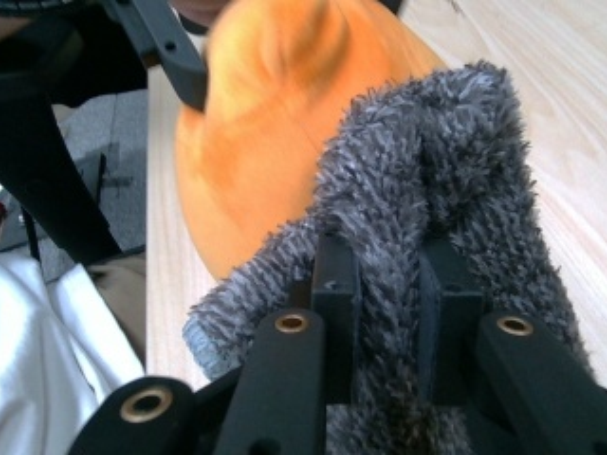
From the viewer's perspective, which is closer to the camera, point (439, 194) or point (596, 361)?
point (439, 194)

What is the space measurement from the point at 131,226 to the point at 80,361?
103.6 centimetres

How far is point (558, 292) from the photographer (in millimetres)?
85

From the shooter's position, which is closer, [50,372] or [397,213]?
[397,213]

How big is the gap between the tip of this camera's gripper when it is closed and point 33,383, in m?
0.244

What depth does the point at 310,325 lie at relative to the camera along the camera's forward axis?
6.7cm

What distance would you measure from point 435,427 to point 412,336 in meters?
0.020

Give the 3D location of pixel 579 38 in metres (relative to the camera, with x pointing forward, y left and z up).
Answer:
(0.271, -0.193, 0.132)

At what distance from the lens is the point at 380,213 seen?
0.080m

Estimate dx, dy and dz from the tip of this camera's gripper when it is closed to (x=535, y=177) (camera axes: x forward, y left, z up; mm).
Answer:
(103, -109, 34)

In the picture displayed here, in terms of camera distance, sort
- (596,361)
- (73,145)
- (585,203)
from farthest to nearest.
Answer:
(73,145), (585,203), (596,361)

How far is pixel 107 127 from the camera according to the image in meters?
1.593

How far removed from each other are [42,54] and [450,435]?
0.380m

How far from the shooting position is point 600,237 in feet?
0.612

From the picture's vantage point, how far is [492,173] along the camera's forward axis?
82 millimetres

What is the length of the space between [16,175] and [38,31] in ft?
0.504

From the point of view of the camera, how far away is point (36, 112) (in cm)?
38.8

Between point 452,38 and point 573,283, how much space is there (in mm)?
212

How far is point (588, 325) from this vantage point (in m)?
0.166

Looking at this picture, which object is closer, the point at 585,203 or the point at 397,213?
the point at 397,213

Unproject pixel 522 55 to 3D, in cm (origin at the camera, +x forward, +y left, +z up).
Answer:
(27.4, -15.3, 12.0)

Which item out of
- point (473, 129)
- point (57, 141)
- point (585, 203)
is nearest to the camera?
point (473, 129)

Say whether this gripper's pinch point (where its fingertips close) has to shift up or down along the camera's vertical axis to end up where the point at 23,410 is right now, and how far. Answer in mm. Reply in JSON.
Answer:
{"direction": "down", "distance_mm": 96}

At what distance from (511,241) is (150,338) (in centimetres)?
18.9

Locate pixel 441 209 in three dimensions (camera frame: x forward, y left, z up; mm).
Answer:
(85, -29, 4)

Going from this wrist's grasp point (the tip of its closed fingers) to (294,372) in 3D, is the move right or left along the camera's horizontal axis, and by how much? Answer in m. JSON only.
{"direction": "left", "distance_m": 0.019}

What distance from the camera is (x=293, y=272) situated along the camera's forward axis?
0.088m
